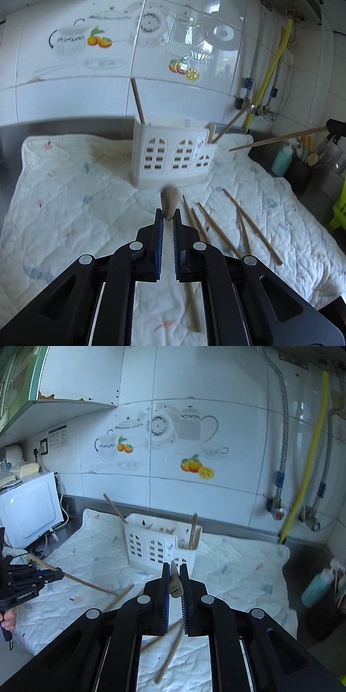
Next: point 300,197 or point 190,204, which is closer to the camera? Closer: point 190,204
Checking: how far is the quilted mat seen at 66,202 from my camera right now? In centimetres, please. I'd say 26.6 centimeters.
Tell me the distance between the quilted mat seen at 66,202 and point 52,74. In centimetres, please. About 31.8 centimeters, straight-line.
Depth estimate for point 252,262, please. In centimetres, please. It's roughly 6.2 centimeters from the lens.
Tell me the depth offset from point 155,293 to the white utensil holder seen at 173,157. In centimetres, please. The white utensil holder seen at 173,157 sits 16.4 centimeters further back.
